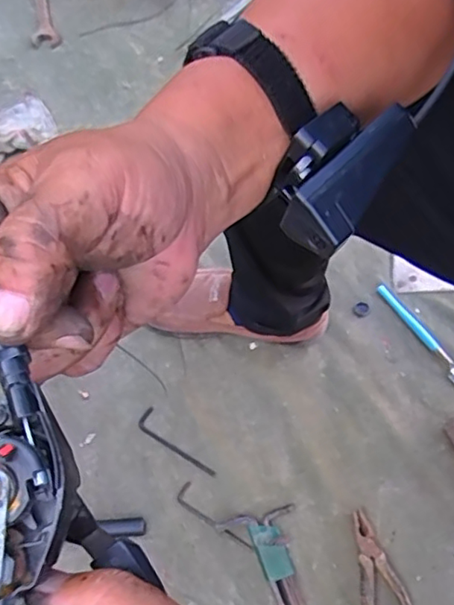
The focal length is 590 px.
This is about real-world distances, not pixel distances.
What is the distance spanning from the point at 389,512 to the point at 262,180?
541 millimetres

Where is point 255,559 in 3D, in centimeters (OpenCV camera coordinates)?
(3.4, 30.6, 65.7)

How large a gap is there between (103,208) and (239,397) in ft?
1.949

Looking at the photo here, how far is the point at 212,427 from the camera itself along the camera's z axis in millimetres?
741

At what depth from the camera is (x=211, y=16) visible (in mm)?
1157

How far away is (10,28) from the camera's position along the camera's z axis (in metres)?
1.149

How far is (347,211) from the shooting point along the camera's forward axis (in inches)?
10.36

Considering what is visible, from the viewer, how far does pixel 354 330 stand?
0.810 metres

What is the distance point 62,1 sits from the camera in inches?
46.42

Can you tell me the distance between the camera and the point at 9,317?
173 mm

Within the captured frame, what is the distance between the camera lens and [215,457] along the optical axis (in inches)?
28.46

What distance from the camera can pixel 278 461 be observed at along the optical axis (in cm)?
71.7

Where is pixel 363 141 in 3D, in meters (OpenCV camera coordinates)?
(0.060, -0.068, 0.268)

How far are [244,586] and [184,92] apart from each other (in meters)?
0.571

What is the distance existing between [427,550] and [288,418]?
22.9 cm

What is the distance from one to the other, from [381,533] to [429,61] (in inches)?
21.39

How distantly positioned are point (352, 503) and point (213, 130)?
0.562 m

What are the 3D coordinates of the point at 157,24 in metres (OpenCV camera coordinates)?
(-0.127, -0.497, 1.140)
